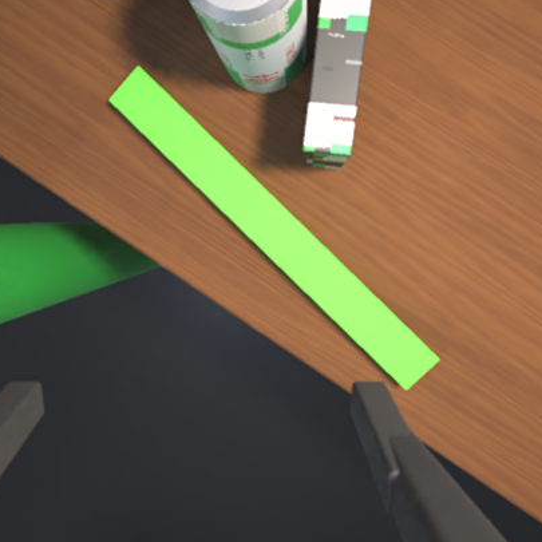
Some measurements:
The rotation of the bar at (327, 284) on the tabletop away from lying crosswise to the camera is 44°.
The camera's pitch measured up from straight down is 7°.
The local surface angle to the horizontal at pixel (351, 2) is 0°.
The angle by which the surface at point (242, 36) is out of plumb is 0°.
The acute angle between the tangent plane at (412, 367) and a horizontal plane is 0°.
